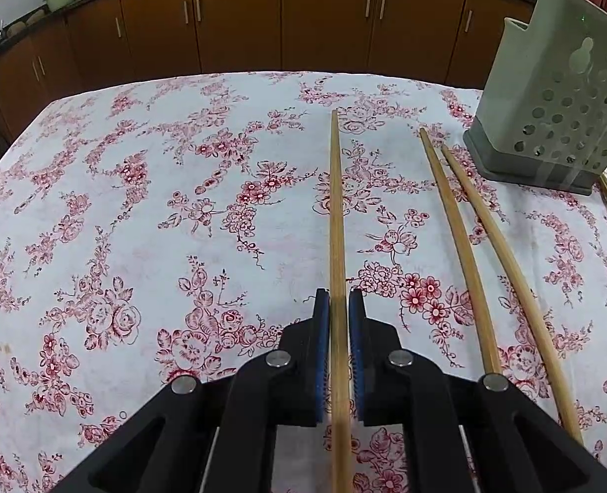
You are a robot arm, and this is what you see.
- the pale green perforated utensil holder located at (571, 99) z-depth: 11.4 centimetres
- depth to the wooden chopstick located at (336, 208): 15.9 centimetres
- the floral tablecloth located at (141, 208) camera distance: 16.3 centimetres
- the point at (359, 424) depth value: 10.1 centimetres
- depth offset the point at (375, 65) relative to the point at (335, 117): 91.0 centimetres
